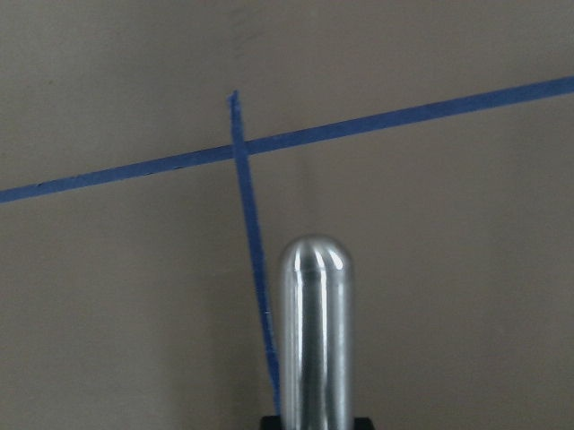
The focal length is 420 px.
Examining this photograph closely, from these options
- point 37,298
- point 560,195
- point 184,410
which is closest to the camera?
point 560,195

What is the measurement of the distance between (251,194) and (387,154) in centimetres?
9.6

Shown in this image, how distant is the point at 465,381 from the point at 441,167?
0.140m

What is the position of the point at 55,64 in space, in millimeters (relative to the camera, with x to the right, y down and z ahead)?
(-181, -120, 324)

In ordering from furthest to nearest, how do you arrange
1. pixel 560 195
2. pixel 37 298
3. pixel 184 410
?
pixel 37 298 > pixel 184 410 > pixel 560 195

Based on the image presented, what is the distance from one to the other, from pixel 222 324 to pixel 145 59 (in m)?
0.202

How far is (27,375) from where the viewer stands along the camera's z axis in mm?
322

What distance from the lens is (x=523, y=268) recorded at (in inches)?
10.33

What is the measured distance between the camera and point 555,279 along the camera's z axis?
0.259 m

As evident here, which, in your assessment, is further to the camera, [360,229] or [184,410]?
[184,410]

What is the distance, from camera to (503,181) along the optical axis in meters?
0.265

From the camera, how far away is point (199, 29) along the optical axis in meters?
0.299

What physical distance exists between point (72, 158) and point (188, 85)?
10.8 centimetres

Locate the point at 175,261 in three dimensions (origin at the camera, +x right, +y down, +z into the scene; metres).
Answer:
(-0.081, 0.032, 0.303)

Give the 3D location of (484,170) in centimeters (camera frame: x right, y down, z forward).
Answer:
(12.6, -3.0, 26.7)

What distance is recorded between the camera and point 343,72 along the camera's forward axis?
28.1cm

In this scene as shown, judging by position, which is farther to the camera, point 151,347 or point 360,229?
point 151,347

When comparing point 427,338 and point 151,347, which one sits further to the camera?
point 151,347

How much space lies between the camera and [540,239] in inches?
10.26

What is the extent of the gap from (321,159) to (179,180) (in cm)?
10.4

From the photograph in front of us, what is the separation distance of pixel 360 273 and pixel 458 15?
18.2cm

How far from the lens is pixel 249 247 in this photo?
0.956 feet

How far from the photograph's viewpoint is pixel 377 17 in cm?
28.2
